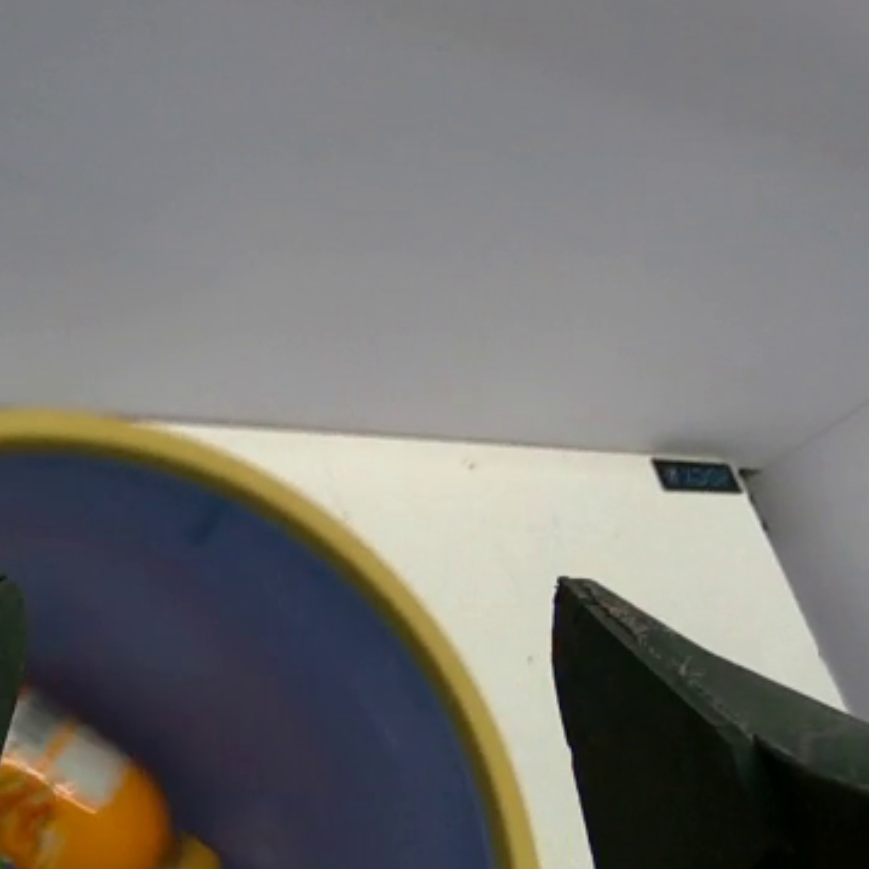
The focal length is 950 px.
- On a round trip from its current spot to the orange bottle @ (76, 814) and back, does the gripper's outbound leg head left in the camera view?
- Yes.
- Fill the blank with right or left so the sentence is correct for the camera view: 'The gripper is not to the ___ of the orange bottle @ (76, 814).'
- Left.
